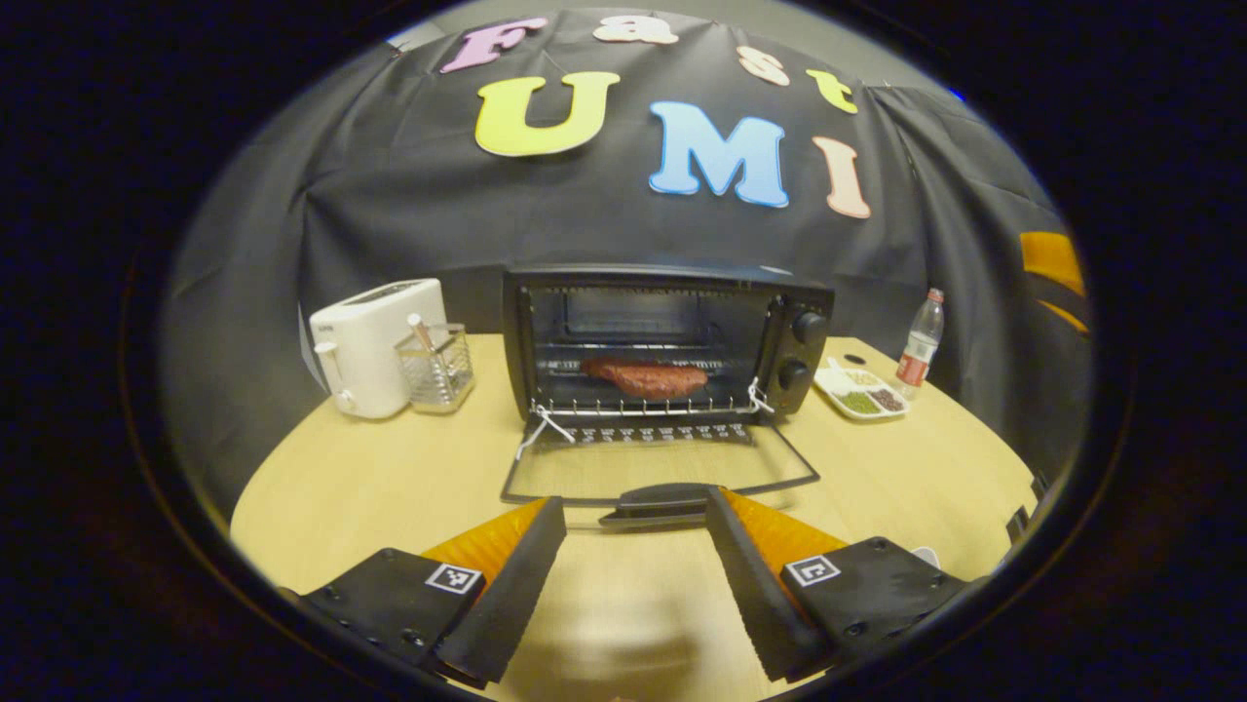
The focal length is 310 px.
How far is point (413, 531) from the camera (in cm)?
20.4
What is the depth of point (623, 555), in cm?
21.4
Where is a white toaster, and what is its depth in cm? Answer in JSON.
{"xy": [368, 343], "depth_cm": 31.0}
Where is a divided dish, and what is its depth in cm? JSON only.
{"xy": [861, 395], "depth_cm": 42.7}
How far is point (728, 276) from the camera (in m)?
0.285
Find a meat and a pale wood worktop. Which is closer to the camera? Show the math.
Meat: pixel (646, 378), depth: about 33.6 cm
Pale wood worktop: pixel (390, 478), depth: about 26.4 cm
Compare the depths: 26.4 < 33.6
Closer to the camera: pale wood worktop
